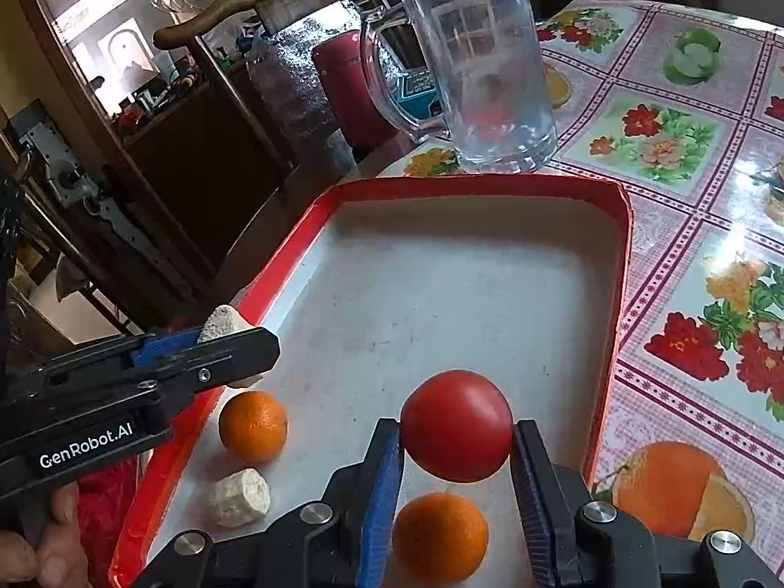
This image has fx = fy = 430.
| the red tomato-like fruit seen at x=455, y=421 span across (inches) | 1.2 |
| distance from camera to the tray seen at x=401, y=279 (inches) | 10.0 |
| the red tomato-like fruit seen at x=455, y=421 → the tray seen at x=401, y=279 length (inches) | 6.1 |
